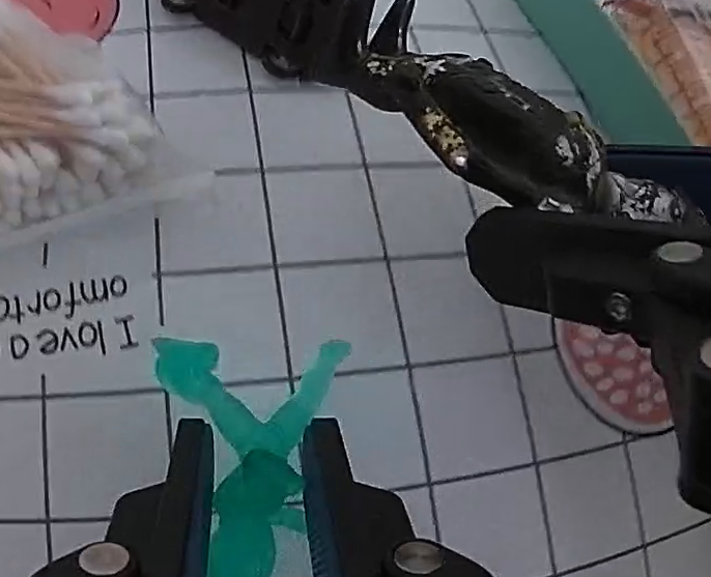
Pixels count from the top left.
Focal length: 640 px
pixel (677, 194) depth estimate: 127 millimetres
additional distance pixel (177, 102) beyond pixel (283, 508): 57 millimetres
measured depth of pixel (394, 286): 166 millimetres
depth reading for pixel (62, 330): 142 millimetres
